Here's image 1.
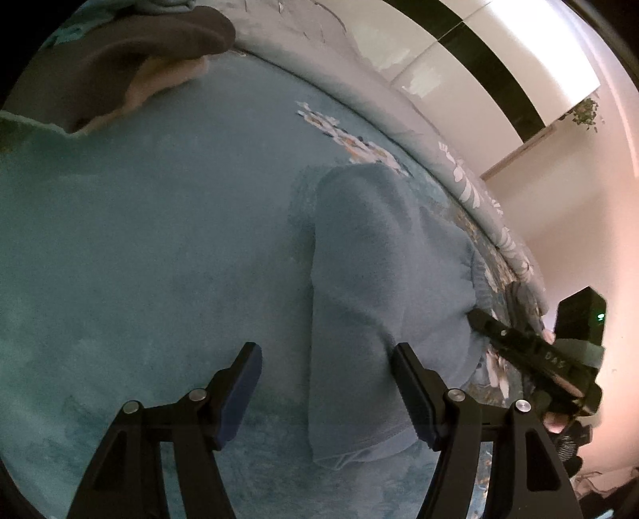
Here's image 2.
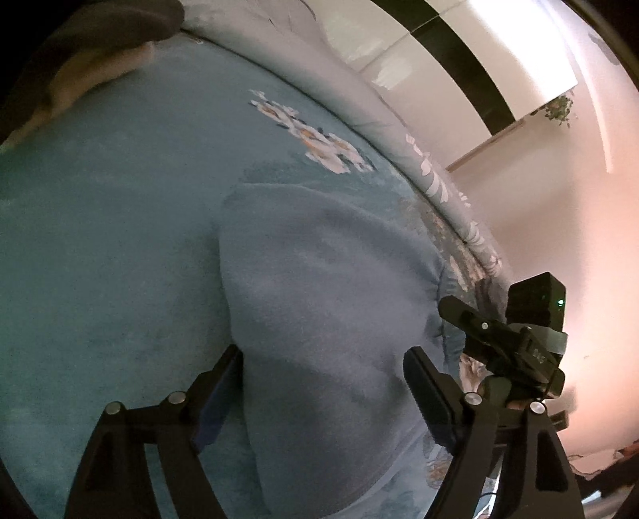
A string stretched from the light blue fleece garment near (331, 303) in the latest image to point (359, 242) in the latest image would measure 4.7 cm.
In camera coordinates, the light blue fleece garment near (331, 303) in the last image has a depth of 12.1 cm.
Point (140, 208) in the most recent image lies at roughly 10.9 cm from the camera.
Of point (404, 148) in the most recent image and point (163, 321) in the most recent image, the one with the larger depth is point (404, 148) in the most recent image.
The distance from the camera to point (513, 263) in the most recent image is 192.2 cm.
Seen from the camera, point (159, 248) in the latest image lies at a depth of 11.0 cm.
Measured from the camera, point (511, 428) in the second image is 5.7 cm away.
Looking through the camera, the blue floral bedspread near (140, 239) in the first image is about 10.9 cm away.
